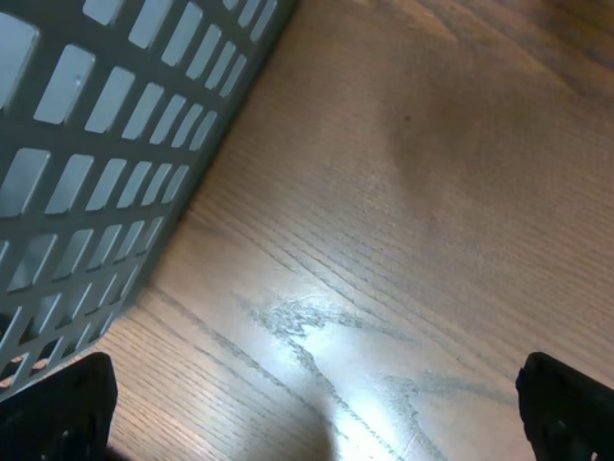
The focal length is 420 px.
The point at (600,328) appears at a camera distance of 10.0 in.
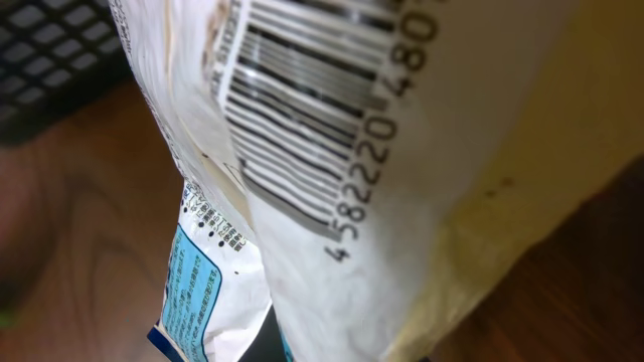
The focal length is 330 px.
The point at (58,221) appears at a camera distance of 14.2 in.
